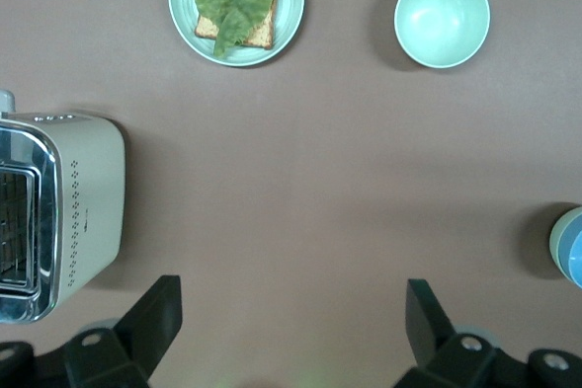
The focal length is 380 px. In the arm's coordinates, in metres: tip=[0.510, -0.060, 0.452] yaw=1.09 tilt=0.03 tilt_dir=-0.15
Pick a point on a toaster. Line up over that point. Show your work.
Toaster: pixel (61, 160)
Going straight down, the gripper lands at: (309, 161)
Gap right in the image: about -0.289 m
Gap up in the image: about 0.029 m
Image right, in the arm's axes = (cos(yaw), sin(yaw)) = (cos(1.09), sin(1.09)) = (0.462, 0.887)
Image up, in the arm's axes = (-sin(yaw), cos(yaw)) = (-0.887, 0.462)
Move = gap right * image right + gap up * image up = -0.289 * (0.462, 0.887) + 0.029 * (-0.887, 0.462) = (-0.159, -0.243) m
New position = tip + move = (0.510, -0.060) + (-0.159, -0.243) = (0.351, -0.303) m
Length of the move = sqrt((-0.159)^2 + (-0.243)^2) = 0.290 m
Lined up before moving (within 0.02 m)? 0.290 >= 0.02, so no
